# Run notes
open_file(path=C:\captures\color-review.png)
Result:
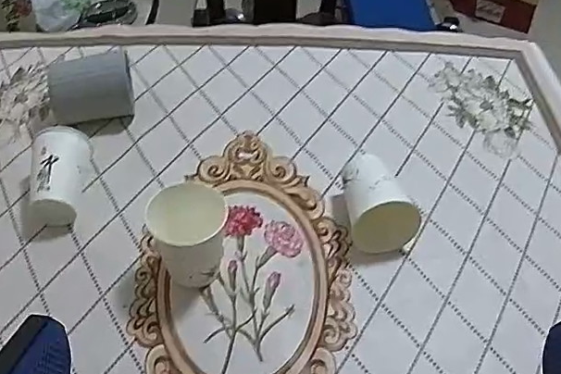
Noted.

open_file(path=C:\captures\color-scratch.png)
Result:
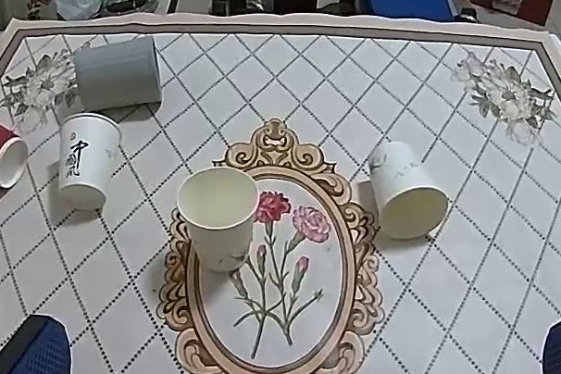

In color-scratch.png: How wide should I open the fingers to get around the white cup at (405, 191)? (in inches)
Width-wise, the white cup at (405, 191) comes in at 2.5 in.
